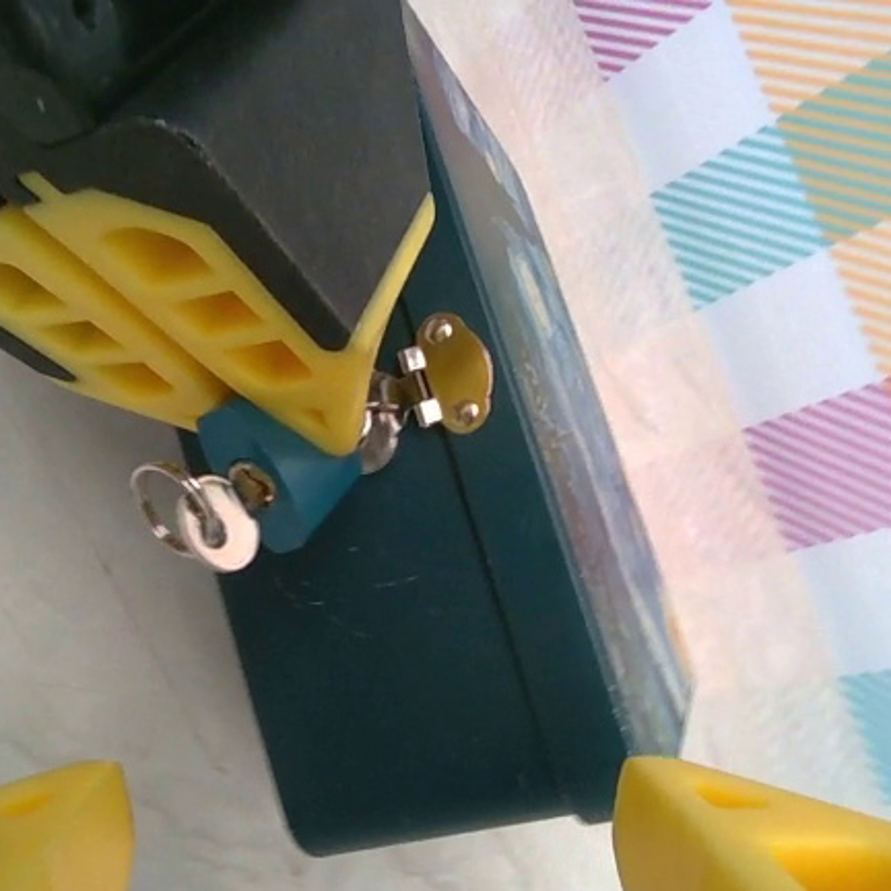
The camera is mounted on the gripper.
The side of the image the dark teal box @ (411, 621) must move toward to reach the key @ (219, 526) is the left.
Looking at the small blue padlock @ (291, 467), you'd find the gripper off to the right in this shot.
